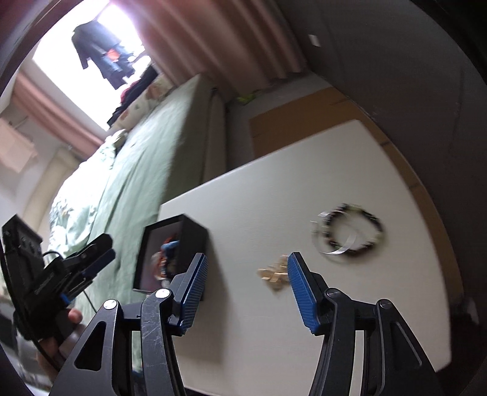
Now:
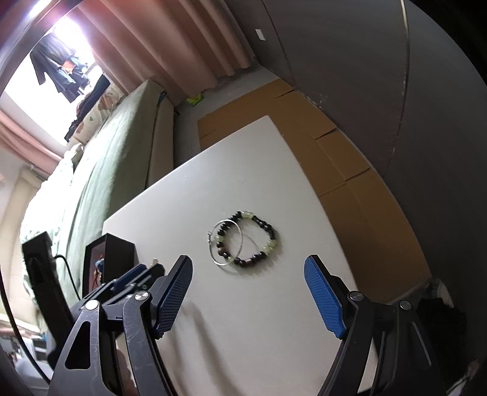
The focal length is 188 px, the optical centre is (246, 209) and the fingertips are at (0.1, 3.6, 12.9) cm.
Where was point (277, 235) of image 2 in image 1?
[383, 228]
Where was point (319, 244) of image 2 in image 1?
[416, 239]
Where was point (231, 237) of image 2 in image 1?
[338, 228]
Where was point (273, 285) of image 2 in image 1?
[378, 274]
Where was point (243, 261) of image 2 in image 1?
[354, 251]
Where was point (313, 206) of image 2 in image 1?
[410, 206]
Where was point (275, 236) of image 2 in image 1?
[382, 228]
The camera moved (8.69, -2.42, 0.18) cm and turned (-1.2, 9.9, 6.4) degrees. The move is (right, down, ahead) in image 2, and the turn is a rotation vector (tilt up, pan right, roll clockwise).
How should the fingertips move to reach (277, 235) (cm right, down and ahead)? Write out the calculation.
Same point in image 1: (383, 228)
Lens distortion: too large to triangulate
Estimated depth ≈ 18.5 cm
Right of the camera = (x − centre x) × depth / focal length = (277 − 246) × 18.5 / 188 = 3.1 cm
Down from the camera = (y − centre y) × depth / focal length = (235 − 209) × 18.5 / 188 = 2.6 cm
Offset = (right, down, depth) − fingertips = (3.1, 2.6, 18.5) − (0.1, 3.6, 12.9) = (3.0, -1.0, 5.6) cm
Between the fingers? no
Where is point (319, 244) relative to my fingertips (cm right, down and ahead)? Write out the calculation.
Same point in image 1: (416, 239)
Lens distortion: too large to triangulate
Estimated depth ≈ 16.2 cm
Right of the camera ≈ 6.7 cm
Down from the camera ≈ 3.1 cm
Offset = (right, down, depth) − fingertips = (6.7, 3.1, 16.2) − (0.1, 3.6, 12.9) = (6.6, -0.5, 3.3) cm
Between the fingers? no
